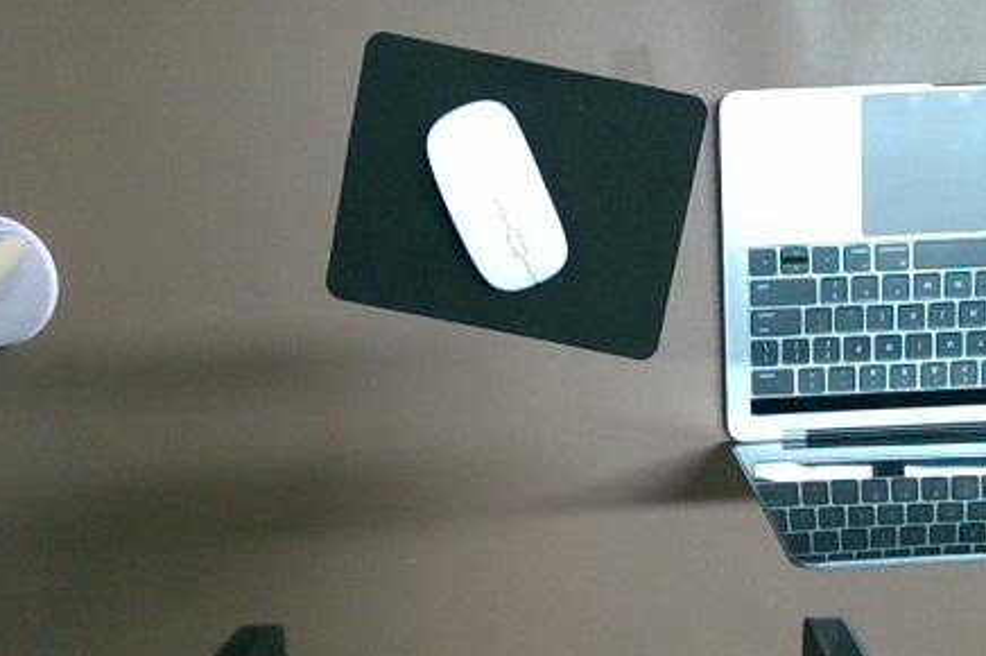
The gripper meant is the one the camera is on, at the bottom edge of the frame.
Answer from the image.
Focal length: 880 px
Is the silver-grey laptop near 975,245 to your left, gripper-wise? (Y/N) N
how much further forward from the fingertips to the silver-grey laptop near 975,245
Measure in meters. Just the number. 0.368
